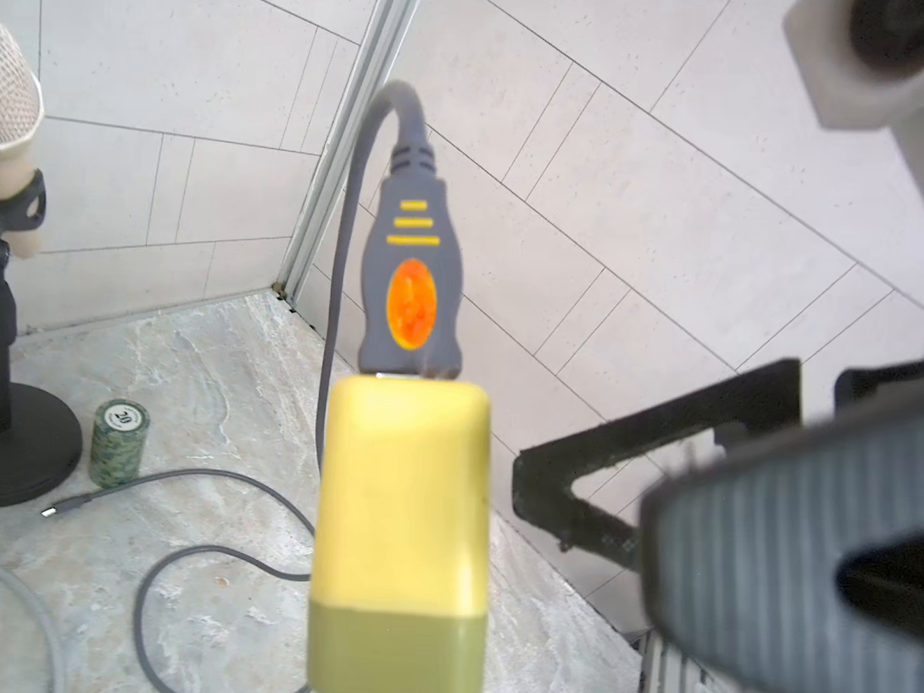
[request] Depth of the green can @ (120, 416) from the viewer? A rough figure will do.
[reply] approximately 37 cm
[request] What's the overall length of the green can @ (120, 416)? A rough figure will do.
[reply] approximately 7 cm
